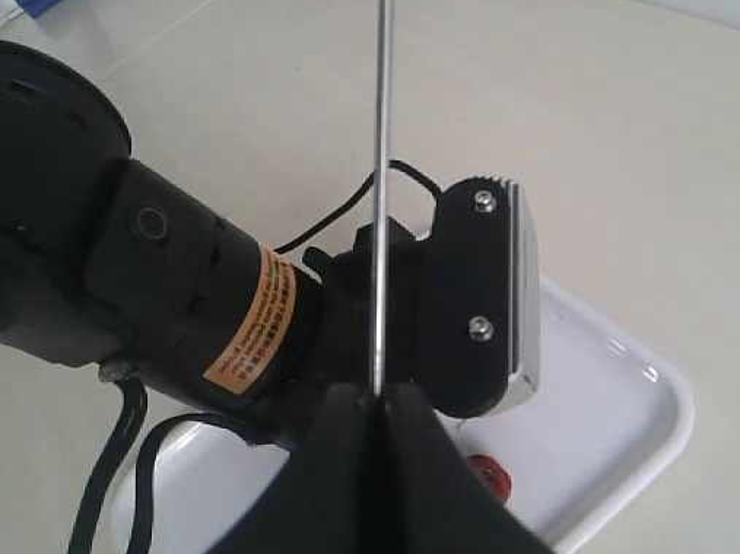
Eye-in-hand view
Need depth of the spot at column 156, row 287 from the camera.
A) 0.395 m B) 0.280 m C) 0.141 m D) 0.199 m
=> D
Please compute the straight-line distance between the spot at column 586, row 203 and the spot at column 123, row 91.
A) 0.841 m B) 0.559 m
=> B
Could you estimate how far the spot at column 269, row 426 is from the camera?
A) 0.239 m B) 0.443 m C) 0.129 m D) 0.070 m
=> A
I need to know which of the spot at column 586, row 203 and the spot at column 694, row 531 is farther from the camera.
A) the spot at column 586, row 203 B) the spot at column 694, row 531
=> A
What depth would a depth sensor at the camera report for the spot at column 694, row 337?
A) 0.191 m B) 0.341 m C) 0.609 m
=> B
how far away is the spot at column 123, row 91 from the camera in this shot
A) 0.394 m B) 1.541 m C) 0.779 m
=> C
